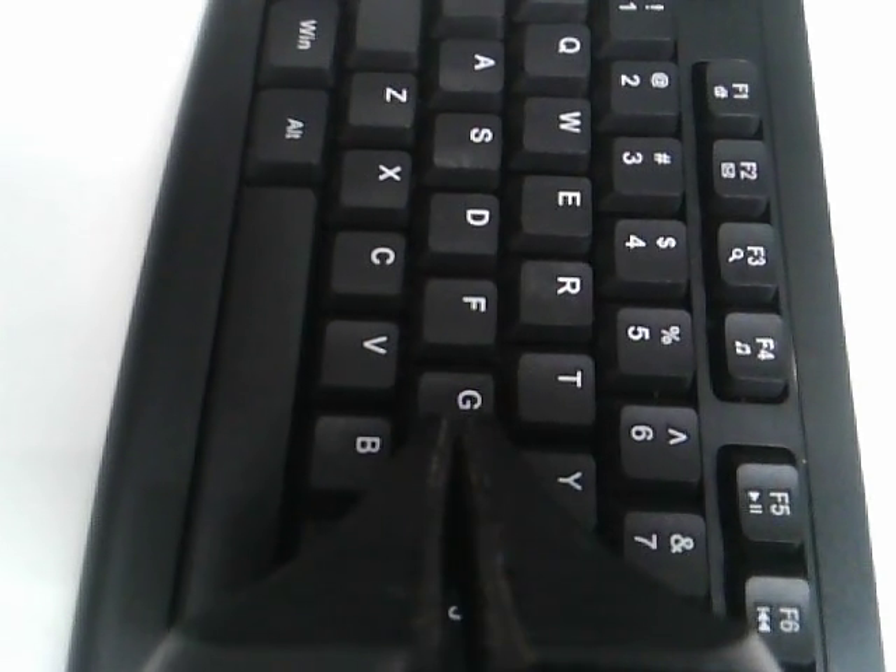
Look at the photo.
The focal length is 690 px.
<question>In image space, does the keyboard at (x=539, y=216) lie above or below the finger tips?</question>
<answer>above</answer>
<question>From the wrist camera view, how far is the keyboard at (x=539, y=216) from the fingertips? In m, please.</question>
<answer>0.059</answer>
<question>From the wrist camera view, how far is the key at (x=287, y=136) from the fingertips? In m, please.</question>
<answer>0.084</answer>
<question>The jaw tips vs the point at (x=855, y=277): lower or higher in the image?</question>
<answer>lower</answer>
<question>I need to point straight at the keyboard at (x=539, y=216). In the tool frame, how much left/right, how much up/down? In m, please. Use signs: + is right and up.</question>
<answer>[0.018, 0.042]</answer>
